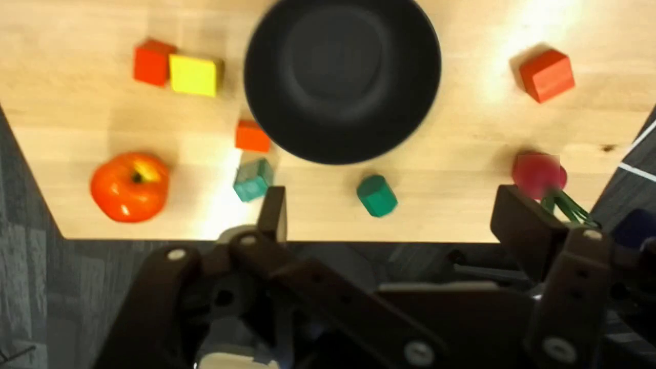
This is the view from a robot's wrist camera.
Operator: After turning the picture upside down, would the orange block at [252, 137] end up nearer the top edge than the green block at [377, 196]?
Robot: no
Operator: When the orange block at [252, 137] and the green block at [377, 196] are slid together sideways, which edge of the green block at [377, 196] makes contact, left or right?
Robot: left
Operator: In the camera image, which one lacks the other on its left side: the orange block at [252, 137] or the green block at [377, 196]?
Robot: the orange block
